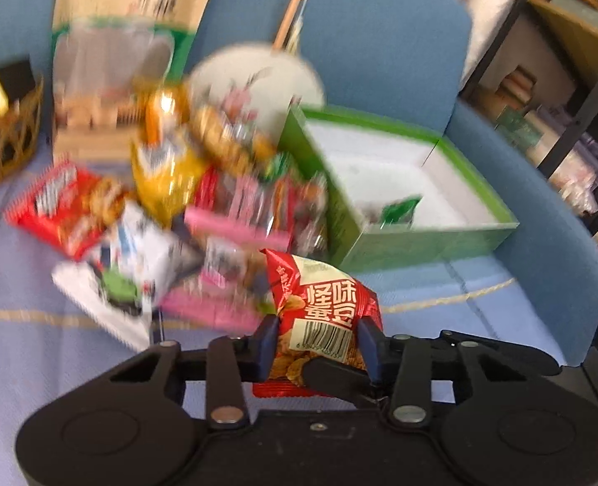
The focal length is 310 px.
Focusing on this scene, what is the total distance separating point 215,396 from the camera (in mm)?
66

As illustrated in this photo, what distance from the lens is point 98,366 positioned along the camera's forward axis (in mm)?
149

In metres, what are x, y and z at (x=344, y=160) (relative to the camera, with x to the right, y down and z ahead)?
(0.064, -0.118, 0.429)

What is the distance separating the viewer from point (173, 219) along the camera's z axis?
0.255 metres

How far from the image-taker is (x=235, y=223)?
8.70 inches

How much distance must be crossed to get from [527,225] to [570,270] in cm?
9.5

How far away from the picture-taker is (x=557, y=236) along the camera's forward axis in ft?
1.025

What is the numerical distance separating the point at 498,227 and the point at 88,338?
420 mm

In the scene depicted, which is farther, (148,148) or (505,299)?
(505,299)

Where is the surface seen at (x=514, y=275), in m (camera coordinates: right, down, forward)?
(0.313, 0.047, 0.370)

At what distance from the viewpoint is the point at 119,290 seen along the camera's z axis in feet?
0.545

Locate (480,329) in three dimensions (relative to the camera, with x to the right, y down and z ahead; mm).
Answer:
(197, 95, 287)

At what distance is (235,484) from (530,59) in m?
0.902

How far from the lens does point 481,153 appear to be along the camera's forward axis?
425 mm

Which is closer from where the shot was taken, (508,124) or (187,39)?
(187,39)

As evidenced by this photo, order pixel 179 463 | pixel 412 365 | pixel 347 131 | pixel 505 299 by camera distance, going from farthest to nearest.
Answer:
pixel 347 131
pixel 505 299
pixel 412 365
pixel 179 463

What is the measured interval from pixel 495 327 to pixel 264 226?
0.921 ft

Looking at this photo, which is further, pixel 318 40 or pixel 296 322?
pixel 318 40

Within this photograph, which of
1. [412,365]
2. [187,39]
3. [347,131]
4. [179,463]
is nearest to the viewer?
[179,463]

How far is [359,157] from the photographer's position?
1.462ft

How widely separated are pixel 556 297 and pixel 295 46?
1.548ft

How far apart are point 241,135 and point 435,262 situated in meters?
0.251

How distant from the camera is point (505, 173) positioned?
389 millimetres
